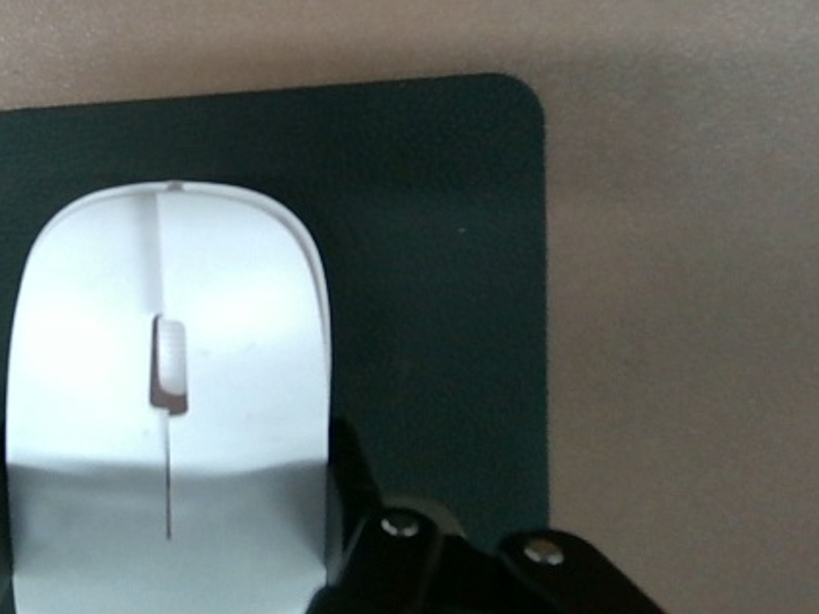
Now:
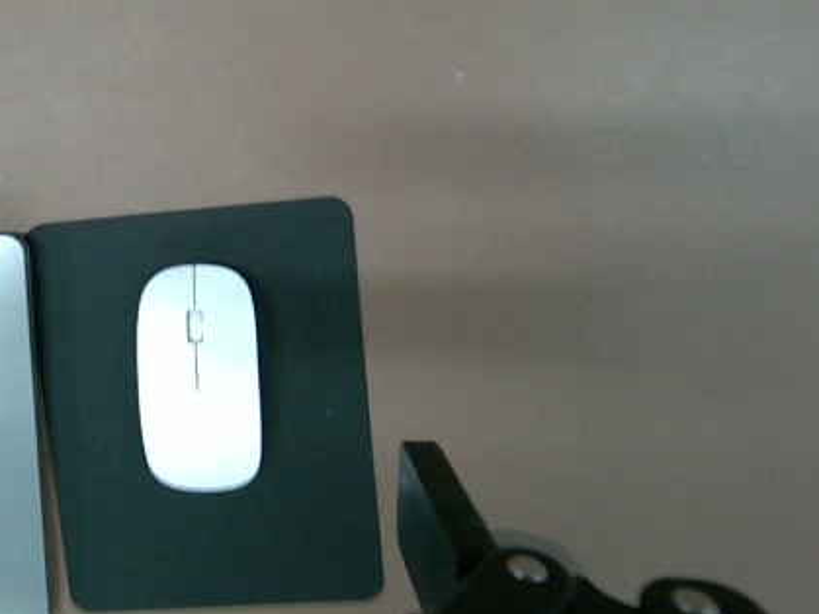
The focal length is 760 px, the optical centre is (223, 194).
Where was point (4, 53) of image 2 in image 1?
out of view
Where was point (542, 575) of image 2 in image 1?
on the gripper
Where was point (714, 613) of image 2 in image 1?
on the gripper
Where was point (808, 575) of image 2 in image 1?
out of view
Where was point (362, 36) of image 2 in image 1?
out of view
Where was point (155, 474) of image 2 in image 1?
out of view
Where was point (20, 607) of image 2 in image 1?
out of view
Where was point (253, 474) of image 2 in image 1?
out of view
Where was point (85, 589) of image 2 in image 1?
out of view
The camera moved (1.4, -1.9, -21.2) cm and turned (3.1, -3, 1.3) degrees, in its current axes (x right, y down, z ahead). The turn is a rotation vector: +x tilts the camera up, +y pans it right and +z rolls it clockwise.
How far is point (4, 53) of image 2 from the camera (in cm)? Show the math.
Match in image 1: out of view, so can't triangulate
Estimated depth ≈ 37.2 cm
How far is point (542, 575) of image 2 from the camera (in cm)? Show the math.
Match in image 1: it moves with the camera, so can't triangulate
Estimated depth ≈ 10.2 cm
